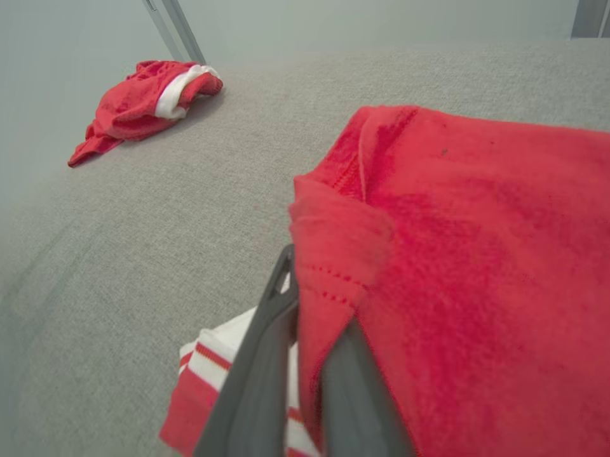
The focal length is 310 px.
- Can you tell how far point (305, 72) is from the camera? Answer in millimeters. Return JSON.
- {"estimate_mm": 346}
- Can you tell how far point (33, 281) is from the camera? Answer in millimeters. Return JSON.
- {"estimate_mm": 245}
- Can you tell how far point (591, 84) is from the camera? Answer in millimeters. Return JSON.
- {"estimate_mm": 196}
